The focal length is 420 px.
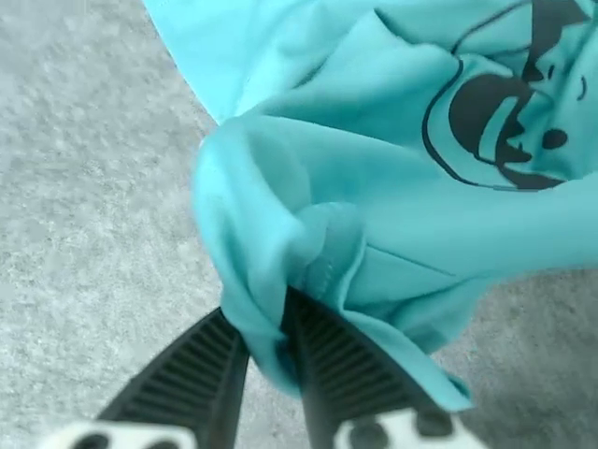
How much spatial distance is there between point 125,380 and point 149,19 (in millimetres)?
215

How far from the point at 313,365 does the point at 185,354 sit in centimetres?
3.0

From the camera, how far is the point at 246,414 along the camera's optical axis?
25.6 cm

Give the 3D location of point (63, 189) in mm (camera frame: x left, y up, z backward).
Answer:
(142, 22, -256)

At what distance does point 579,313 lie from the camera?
8.86 inches

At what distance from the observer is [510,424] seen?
0.235 meters

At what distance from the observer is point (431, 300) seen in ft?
0.509

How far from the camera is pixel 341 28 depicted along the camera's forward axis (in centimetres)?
19.5

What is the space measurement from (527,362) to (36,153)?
30.8cm

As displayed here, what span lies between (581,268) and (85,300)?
284mm

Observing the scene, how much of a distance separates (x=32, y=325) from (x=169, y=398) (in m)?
0.233

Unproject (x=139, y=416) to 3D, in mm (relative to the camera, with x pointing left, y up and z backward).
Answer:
(30, -36, -79)

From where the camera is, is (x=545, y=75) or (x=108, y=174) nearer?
(x=545, y=75)

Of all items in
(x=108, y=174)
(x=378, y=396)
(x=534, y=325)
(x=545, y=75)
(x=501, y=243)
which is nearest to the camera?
(x=378, y=396)

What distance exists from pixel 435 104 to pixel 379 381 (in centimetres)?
14.4

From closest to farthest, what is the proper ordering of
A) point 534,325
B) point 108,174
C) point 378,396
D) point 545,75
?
point 378,396
point 545,75
point 534,325
point 108,174

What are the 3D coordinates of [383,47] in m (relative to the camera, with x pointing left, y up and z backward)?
(-0.038, 0.079, -0.187)

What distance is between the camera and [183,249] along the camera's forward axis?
0.250m

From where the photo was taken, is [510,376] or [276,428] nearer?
[510,376]

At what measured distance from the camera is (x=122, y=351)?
0.262 m

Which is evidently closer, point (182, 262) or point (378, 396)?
point (378, 396)

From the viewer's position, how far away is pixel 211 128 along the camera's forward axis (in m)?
0.240

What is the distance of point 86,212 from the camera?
0.837 feet
